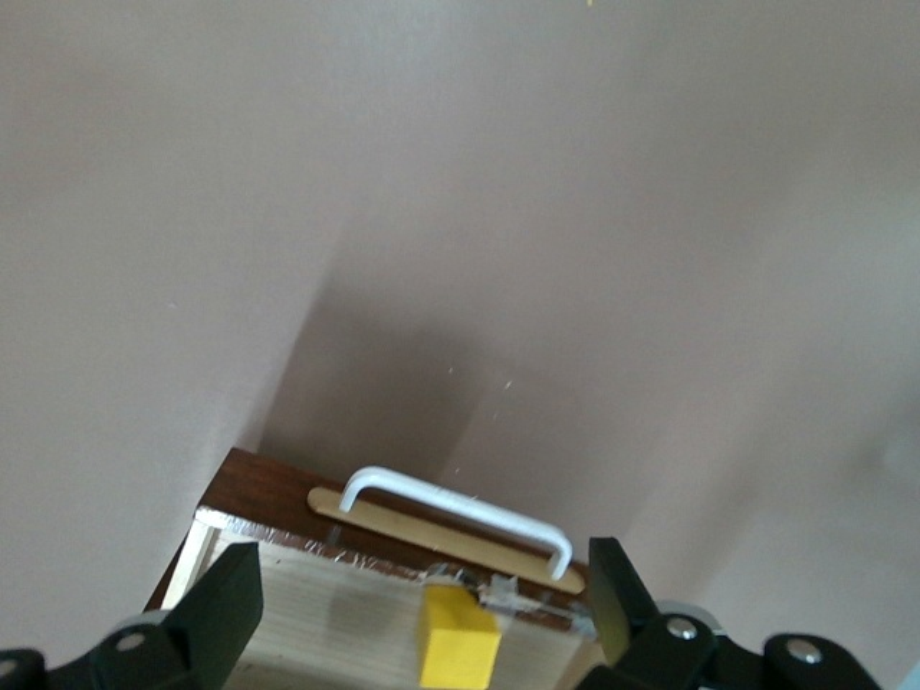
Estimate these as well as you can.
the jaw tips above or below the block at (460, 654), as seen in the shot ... above
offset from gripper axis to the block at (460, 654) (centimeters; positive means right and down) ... (+1.1, +17.4)
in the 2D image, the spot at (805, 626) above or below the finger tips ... below
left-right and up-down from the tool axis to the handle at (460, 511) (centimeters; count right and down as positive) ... (+1.1, +7.2)
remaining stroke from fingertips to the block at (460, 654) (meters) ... 0.195
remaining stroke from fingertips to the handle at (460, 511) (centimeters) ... 19.6
